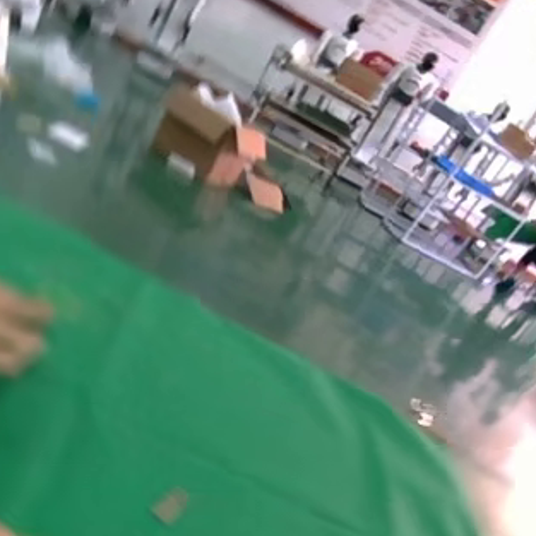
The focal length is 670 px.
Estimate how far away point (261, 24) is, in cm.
586.9
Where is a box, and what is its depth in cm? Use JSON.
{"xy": [358, 77], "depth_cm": 559.0}
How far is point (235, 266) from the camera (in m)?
3.39
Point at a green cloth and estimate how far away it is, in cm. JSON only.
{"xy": [327, 531], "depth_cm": 49.8}
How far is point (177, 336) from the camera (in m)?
0.64
